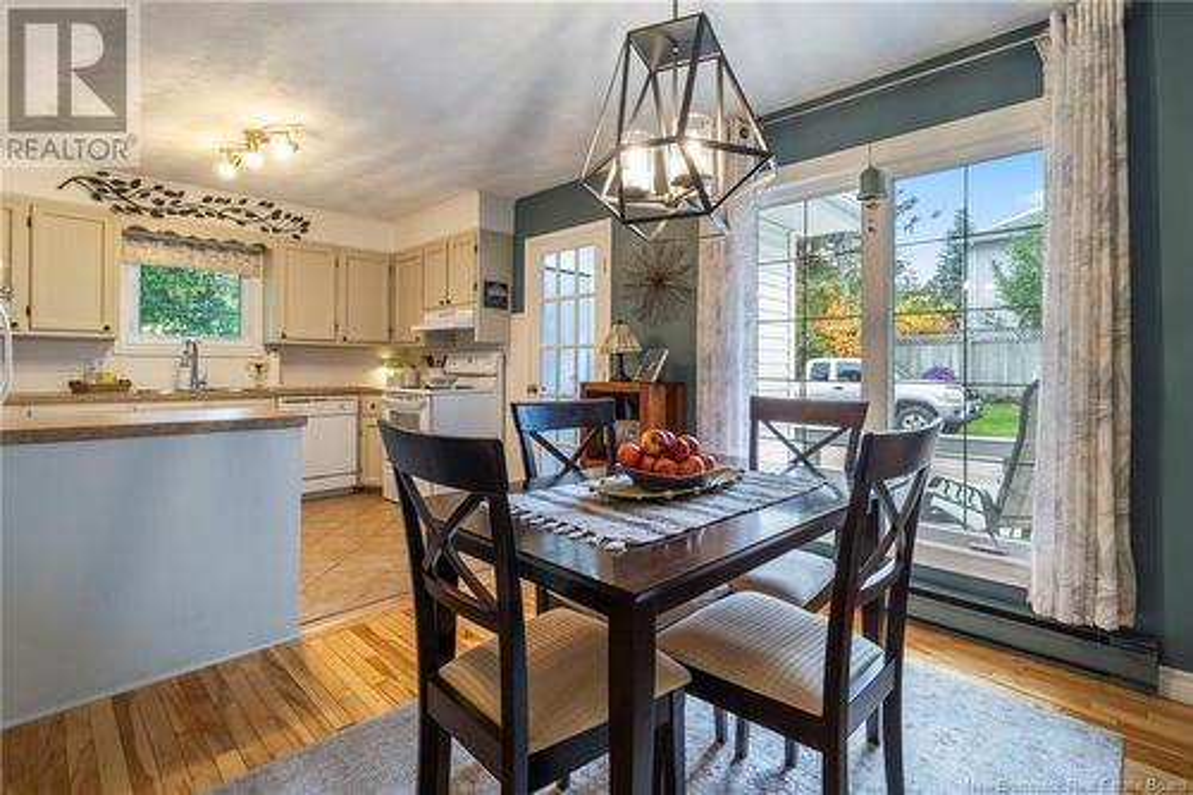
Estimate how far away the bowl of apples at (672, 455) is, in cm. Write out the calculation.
Opposite edges: (617, 464), (715, 461)
True size ~ 27.2 cm
Apparent size = sqrt((715 - 617)**2 + (464 - 461)**2) = 98 px
Focal length ~ 580 px
Depth = focal length * true size / apparent size = 580 * 27.2 / 98 = 161.0 cm
